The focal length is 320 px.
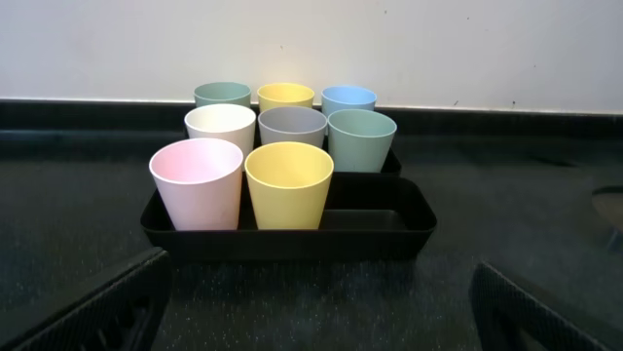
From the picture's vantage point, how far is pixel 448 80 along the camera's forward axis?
0.49m

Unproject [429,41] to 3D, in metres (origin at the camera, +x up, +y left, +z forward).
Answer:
(0.195, -0.181, 0.455)

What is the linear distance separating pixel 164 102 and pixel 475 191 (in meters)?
0.46

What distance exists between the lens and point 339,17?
430mm

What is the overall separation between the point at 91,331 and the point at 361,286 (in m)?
0.23

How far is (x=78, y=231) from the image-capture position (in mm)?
312

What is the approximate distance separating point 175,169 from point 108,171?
183 millimetres

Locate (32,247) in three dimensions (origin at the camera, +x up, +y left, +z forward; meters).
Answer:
(-0.066, 0.255, 0.293)

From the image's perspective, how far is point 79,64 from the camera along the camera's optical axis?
1.449 feet

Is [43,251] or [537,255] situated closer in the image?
[43,251]

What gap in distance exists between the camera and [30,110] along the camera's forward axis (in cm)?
46.1

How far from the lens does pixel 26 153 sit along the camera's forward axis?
1.409 feet

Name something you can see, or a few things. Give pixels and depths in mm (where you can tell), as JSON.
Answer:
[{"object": "grey cup", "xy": [295, 124], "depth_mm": 365}, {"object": "yellow cup", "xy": [288, 183]}, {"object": "cream cup", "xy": [219, 127]}, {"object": "sage cup", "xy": [223, 95]}, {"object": "pale green cup", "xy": [362, 136]}, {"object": "blue cup", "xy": [348, 99]}]

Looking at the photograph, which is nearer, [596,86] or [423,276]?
[423,276]

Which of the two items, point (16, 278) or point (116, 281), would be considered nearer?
point (116, 281)

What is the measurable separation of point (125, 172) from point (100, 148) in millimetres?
84

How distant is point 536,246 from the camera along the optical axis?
325 millimetres

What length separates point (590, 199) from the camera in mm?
402
